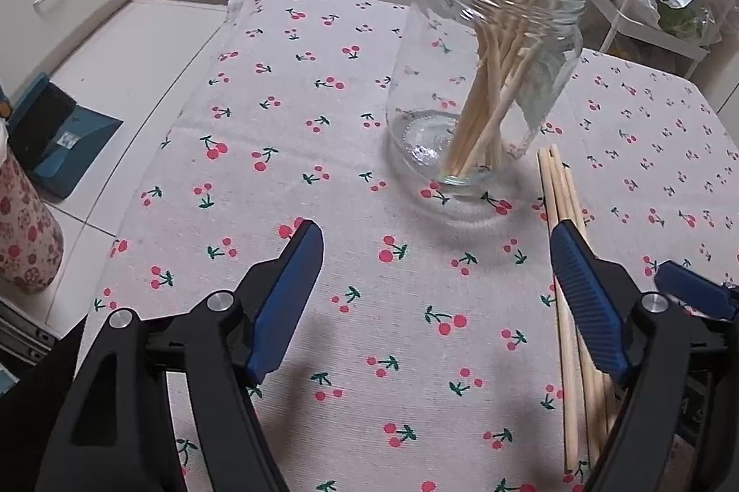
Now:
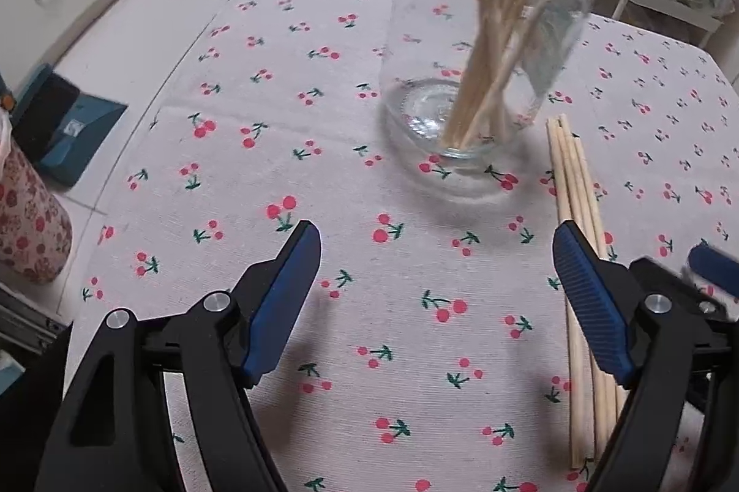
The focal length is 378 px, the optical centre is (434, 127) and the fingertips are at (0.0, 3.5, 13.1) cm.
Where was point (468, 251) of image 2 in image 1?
[466, 270]
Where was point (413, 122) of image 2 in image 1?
[415, 150]
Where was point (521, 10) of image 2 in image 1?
[518, 50]
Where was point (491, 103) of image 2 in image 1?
[489, 134]
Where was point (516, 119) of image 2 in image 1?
[509, 148]
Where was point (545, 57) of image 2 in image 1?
[539, 93]
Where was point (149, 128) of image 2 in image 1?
[161, 147]
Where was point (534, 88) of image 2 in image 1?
[527, 121]
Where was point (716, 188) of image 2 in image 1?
[699, 212]
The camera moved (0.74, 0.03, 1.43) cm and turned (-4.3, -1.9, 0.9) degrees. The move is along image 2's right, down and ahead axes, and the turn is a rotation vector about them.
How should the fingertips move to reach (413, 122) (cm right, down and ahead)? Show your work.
Match in image 1: (415, 150)
Lens distortion: small
With the camera's turn undone = (415, 150) rotated by (4.3, 1.9, -0.9) degrees = (428, 122)
Disparity in x = 428 - 413 = 15 px
Pixels from centre = 428 - 434 = -6 px
Depth = (focal length · move right - pixels from centre · move ahead) / disparity = (378 · 0.74 - (-6) · 1.43) / 15 = (279.72 - (-8.58)) / 15 = 288.3 / 15 = 19.2 cm
Right of the camera = (x - centre x) · depth / focal length = (413 - 434) · 19.2 / 378 = -1.1 cm
Down from the camera = (y - centre y) · depth / focal length = (122 - 127) · 19.2 / 378 = -0.3 cm
Offset = (right, down, depth) - fingertips = (-1.1, -0.3, 19.2) - (0.0, 3.5, 13.1) = (-1.1, -3.8, 6.1) cm
Between the fingers? no
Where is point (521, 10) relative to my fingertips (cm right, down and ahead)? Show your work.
Match in image 1: (518, 50)
Lens distortion: too large to triangulate
Depth by eye ≈ 13.1 cm
Right of the camera ≈ 3.2 cm
Down from the camera ≈ -4.3 cm
Offset = (right, down, depth) - fingertips = (3.2, -4.3, 13.1) - (0.0, 3.5, 13.1) = (3.2, -7.8, 0.0) cm
Between the fingers? no
